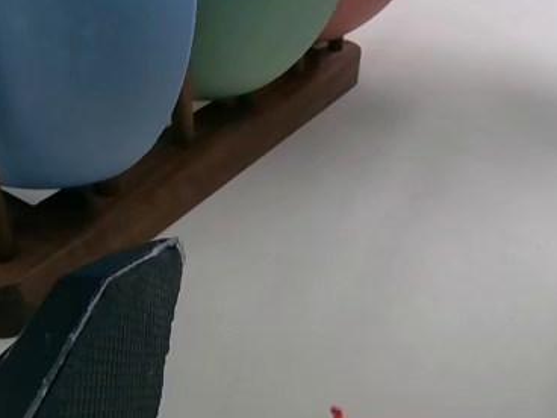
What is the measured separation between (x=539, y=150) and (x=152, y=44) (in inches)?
7.83

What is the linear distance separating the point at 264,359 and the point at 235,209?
0.069 metres

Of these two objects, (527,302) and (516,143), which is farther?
(516,143)

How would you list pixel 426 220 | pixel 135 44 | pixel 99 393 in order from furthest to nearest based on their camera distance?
pixel 426 220, pixel 135 44, pixel 99 393

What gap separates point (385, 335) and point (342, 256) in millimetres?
36

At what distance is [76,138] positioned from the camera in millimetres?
152

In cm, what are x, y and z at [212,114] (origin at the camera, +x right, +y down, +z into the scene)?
(-2.5, -3.7, 23.6)

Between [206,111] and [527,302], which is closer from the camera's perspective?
[527,302]

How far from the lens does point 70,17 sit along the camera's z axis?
12.7 cm

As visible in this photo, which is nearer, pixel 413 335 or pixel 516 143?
pixel 413 335

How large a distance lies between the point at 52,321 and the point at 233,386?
9.7cm

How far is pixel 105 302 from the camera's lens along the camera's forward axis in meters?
0.073

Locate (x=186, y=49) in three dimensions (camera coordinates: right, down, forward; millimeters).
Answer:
(-21, -37, 143)

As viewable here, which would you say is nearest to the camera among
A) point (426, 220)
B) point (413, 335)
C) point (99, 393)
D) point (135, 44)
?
point (99, 393)

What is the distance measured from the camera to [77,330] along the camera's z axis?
67 mm

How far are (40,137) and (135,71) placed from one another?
3.1cm

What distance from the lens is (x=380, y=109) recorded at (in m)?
0.288

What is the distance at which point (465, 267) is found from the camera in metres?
0.201

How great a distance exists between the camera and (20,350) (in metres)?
0.067

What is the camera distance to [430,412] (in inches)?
6.10

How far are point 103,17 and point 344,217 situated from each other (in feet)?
0.391

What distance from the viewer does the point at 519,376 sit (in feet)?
0.542

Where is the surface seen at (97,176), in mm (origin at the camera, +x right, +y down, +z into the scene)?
(-50, -9, 172)
